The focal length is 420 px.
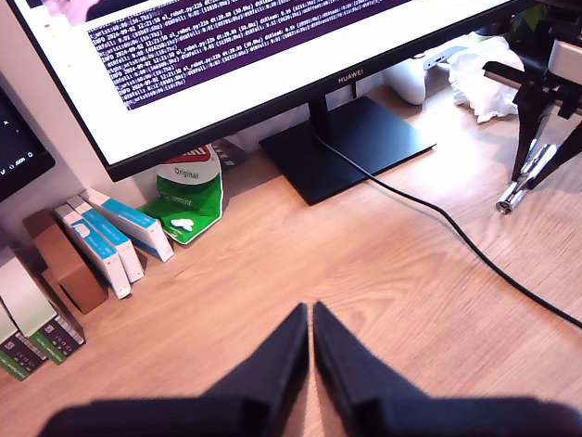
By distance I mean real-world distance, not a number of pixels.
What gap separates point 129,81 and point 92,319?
24.4 centimetres

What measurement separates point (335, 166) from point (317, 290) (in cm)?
19.8

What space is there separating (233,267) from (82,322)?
0.164m

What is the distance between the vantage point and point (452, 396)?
0.992 ft

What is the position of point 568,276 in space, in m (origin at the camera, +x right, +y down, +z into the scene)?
(0.236, 0.050, 0.353)

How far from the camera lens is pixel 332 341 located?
0.332 feet

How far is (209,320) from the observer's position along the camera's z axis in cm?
40.6

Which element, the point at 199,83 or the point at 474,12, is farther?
the point at 474,12

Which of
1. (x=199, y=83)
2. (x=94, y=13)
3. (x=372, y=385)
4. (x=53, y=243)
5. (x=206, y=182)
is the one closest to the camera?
(x=372, y=385)

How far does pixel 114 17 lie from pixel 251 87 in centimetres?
13.6

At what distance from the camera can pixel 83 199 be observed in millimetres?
532

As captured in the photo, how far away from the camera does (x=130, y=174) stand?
43.1 centimetres

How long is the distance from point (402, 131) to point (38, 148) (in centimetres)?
43.0

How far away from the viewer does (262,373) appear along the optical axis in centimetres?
8.8

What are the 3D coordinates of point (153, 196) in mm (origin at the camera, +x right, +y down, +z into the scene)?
(-191, -31, 587)

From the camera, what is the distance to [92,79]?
38.0 cm

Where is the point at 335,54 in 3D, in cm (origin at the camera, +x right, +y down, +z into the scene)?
(4.8, -17.7, 45.5)

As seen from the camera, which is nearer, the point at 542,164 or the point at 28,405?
the point at 28,405

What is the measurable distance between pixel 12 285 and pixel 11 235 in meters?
0.111

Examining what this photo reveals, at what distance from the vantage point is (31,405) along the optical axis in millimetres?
377

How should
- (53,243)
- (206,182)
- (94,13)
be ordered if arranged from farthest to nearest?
(206,182), (53,243), (94,13)

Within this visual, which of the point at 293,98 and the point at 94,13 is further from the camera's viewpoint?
the point at 293,98

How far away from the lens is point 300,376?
0.104 metres
